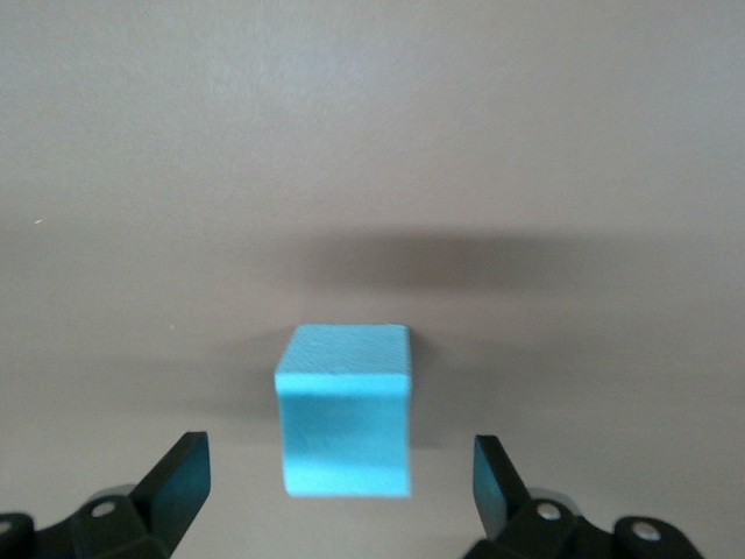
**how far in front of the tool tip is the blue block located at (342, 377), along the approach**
3.5cm.

